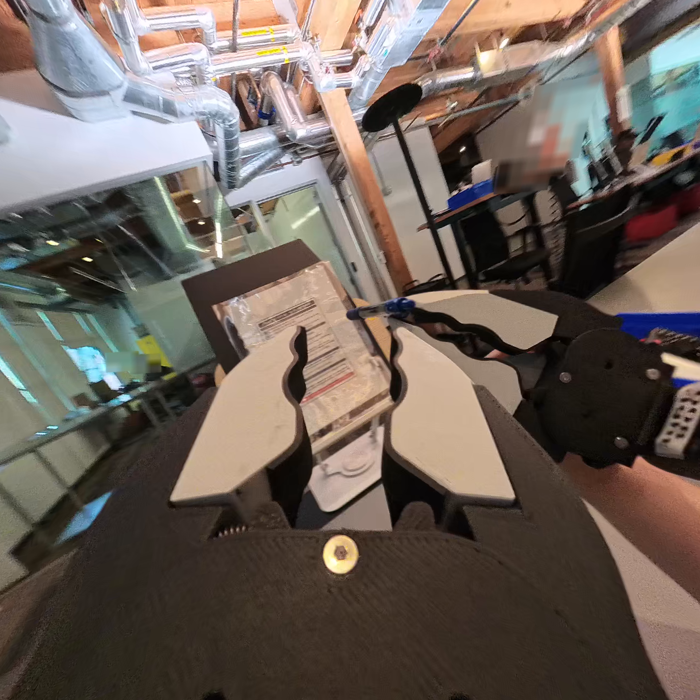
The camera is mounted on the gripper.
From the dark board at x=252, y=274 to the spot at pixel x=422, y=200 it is 6 feet.
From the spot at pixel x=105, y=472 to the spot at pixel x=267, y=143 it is 15 feet.
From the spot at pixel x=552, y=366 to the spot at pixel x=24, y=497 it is 16 feet.
